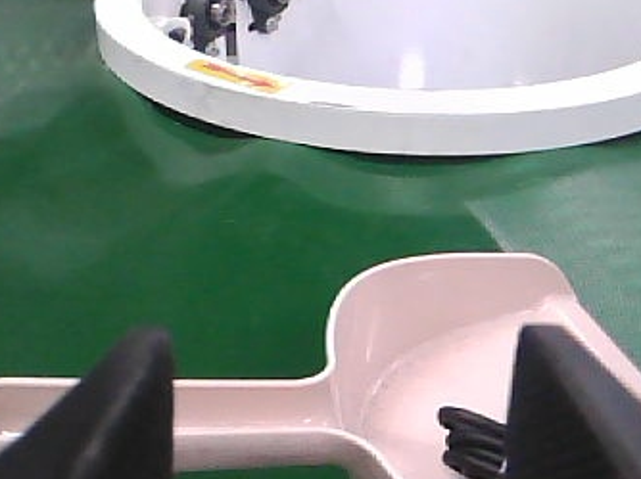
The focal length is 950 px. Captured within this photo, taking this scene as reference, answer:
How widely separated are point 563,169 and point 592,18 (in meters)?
0.52

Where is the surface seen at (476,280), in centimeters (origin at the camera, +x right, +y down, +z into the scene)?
(7.7, 2.0, 46.9)

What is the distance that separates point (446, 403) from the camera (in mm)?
433

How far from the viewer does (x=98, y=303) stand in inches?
19.87

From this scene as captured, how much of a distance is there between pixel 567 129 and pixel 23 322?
1.225 ft

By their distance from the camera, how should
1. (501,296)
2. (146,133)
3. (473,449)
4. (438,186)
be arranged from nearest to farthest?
(473,449) < (501,296) < (438,186) < (146,133)

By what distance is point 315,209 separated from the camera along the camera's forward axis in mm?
590

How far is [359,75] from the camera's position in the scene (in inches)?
46.39

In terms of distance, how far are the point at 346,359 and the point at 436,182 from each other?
0.25 metres

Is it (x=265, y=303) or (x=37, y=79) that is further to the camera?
(x=37, y=79)

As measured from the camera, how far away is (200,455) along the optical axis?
0.31 meters

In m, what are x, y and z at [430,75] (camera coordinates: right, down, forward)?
(0.137, -0.205, 1.172)

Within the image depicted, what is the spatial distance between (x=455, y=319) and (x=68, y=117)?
0.37 meters

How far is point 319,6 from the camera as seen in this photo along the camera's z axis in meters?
1.14

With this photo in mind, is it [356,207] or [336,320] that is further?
[356,207]

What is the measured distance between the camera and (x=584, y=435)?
0.12 meters

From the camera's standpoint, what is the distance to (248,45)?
1.10 m

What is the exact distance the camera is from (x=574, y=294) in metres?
0.50

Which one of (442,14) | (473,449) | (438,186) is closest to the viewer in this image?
(473,449)

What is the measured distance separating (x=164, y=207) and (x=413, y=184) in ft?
0.53

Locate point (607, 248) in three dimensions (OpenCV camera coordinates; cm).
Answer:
(16.6, 0.5, 55.2)

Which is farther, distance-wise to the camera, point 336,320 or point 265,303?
point 265,303

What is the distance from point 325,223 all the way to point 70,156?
0.20m
